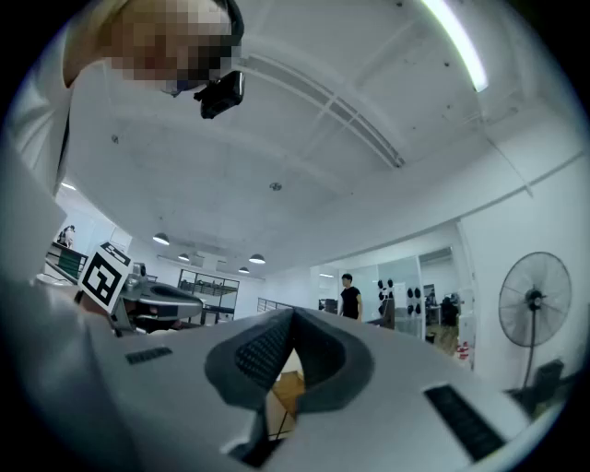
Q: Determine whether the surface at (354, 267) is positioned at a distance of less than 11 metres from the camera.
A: Yes
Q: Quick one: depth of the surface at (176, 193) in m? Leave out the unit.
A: 2.87
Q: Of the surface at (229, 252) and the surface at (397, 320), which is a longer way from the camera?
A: surface at (229, 252)
